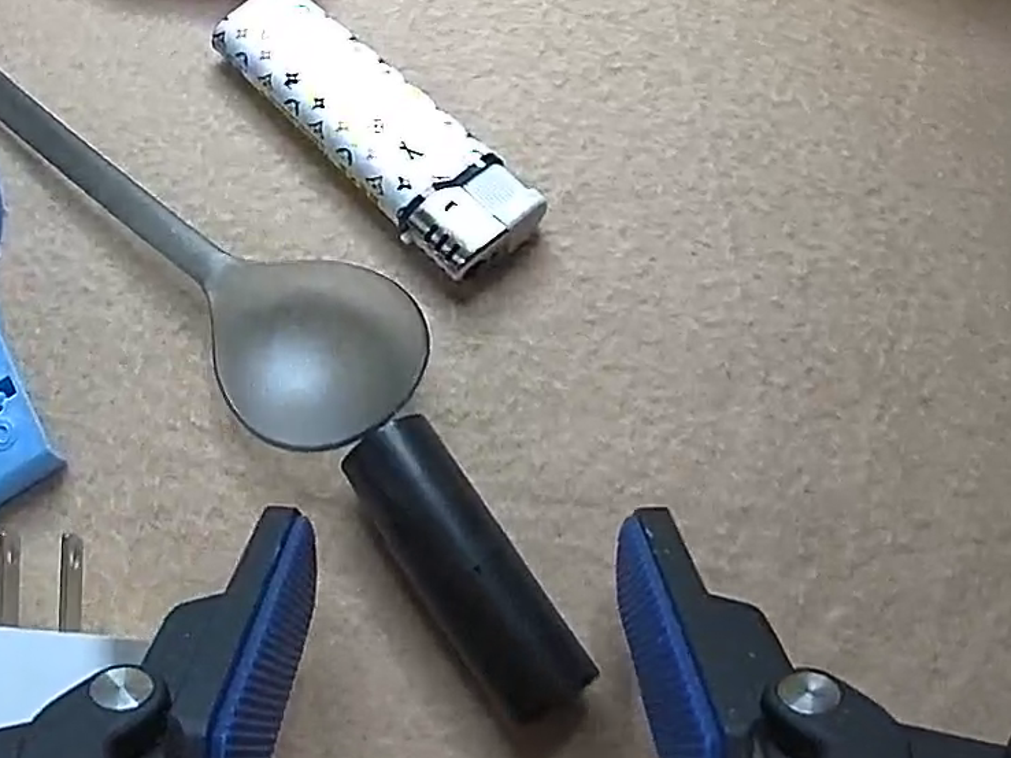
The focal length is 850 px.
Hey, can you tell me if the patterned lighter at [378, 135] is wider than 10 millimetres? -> Yep.
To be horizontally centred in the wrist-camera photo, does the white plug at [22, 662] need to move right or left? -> Right.
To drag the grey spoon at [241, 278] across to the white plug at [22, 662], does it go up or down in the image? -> Down.
